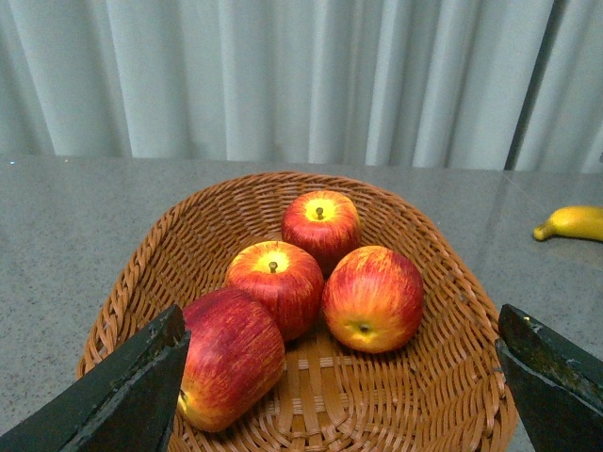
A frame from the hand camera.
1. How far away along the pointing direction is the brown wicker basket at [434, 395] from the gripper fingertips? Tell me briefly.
Around 6.8cm to go.
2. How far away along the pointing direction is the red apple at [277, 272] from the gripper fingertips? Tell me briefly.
Around 12.5cm to go.
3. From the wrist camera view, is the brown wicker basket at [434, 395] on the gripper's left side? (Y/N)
N
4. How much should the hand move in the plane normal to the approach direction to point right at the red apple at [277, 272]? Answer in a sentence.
It's 2.4cm left and 7.9cm down.
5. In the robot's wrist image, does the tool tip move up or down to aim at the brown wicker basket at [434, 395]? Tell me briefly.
Down.
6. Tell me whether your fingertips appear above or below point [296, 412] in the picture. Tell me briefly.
The fingertips appear above point [296, 412] in the picture.
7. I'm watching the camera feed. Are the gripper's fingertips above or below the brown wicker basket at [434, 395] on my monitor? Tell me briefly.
In the image, the gripper's fingertips are above the brown wicker basket at [434, 395].
